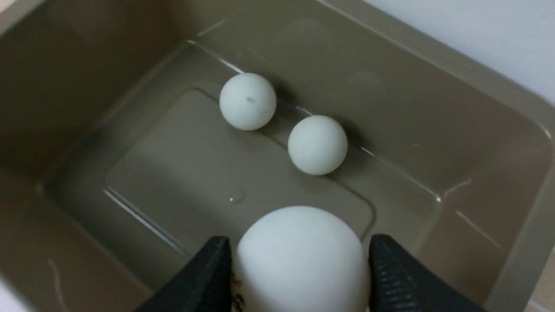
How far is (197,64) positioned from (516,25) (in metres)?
0.22

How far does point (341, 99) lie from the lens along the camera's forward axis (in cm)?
27.0

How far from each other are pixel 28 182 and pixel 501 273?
0.28m

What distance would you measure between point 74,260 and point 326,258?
17.7 cm

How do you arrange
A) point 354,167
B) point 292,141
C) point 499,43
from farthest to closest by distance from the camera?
point 354,167, point 292,141, point 499,43

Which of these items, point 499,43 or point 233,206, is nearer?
point 499,43

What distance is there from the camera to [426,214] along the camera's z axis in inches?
10.43

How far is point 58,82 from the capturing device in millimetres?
254

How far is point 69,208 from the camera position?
10.50 inches

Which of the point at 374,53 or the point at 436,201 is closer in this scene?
the point at 374,53

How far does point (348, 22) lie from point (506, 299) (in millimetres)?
155

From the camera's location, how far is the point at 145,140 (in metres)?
0.29

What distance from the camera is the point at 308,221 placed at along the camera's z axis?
108 mm

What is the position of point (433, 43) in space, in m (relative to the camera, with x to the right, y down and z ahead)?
(0.078, -0.063, 0.208)

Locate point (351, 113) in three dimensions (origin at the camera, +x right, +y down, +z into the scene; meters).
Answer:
(0.046, -0.035, 0.276)

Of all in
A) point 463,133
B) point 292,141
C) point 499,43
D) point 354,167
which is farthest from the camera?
point 354,167

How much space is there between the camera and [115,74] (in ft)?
0.94

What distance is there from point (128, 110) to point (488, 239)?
10.08 inches

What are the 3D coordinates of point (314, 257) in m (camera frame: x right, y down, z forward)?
(0.007, 0.024, 0.099)

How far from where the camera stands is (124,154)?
11.22 inches

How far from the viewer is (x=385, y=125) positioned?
264 millimetres

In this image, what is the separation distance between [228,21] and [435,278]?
0.24 metres

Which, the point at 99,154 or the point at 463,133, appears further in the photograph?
the point at 99,154
